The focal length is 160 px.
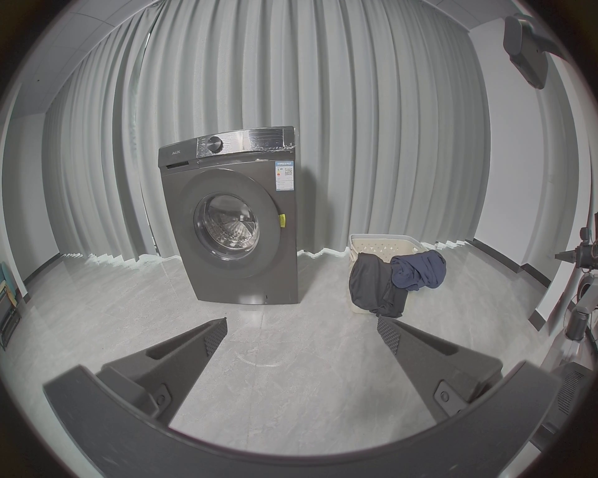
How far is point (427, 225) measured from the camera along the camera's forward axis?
53.76 inches

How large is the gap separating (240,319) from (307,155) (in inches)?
44.17

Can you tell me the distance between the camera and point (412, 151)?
3.454ft

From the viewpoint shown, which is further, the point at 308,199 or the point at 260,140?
the point at 308,199

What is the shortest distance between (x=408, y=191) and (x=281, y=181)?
117.4 centimetres

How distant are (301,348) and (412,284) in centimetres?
53.5

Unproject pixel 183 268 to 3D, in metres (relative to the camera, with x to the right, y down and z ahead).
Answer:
(-0.966, 0.250, 1.180)

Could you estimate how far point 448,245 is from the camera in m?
1.43

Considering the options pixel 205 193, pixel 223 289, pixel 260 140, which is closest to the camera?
pixel 260 140

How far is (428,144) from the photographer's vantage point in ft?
3.43

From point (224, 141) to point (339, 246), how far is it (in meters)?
1.13

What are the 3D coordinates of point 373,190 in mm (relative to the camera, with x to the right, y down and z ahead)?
(607, -391, 1215)

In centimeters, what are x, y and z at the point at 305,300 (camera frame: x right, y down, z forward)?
(3.6, 35.2, 88.8)

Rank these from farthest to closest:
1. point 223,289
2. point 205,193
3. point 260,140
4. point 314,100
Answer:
point 314,100 > point 223,289 > point 205,193 > point 260,140

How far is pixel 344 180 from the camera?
1143 mm

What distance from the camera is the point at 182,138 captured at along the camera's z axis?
0.92 m

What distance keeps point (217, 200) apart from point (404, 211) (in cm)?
141.3

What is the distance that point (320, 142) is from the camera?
1017 mm

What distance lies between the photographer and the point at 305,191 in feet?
3.91

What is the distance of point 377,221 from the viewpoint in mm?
1313

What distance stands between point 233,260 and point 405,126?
157.1 cm

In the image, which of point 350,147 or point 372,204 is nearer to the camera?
point 350,147
